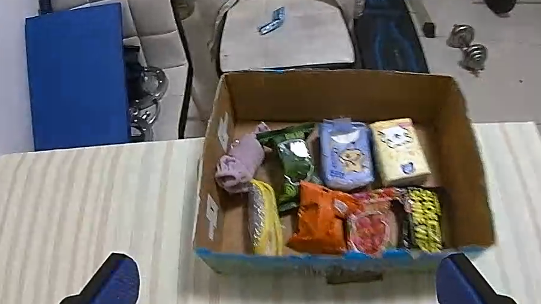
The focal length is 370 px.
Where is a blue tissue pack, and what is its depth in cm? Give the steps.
Location: (346, 155)
Opposite edges: (319, 157), (371, 152)
Apparent size = √((371 - 319)² + (157 - 152)²) = 52 px
Real size ≈ 6.9 cm
Depth = focal length × real size / apparent size = 370 × 6.9 / 52 = 49.1 cm
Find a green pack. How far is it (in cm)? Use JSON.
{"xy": [294, 161], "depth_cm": 45.8}
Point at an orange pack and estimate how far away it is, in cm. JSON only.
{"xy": [318, 221], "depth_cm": 41.1}
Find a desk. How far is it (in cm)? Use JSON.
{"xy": [54, 221], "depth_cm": 47.2}
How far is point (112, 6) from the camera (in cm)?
83.6
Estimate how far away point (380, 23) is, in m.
1.450
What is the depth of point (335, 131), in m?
0.495
